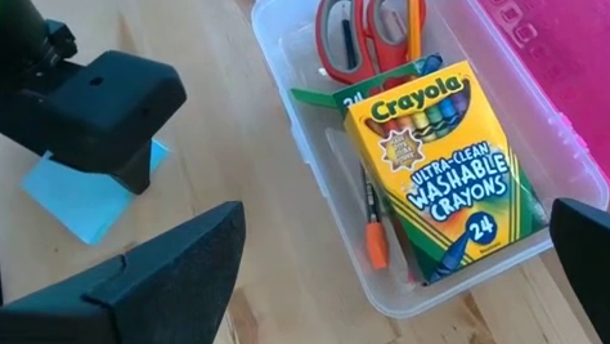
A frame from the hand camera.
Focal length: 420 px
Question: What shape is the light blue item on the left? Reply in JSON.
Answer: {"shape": "square"}

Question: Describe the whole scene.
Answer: A clear plastic box holding crayons, scissors and other stationery sits on a light wooden surface. Black gripper parts come in from the left and right edges, with a light blue item partly hidden on the left. Something bright pink fills the top right corner.

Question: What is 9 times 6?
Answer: Nine times six is 54.

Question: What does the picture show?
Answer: It shows a clear plastic box of school supplies on a wooden surface, with black gripper parts around it.

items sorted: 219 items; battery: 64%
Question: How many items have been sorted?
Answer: So far, 219 items have been sorted.

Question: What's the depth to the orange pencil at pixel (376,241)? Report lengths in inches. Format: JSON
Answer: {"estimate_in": 9.5}

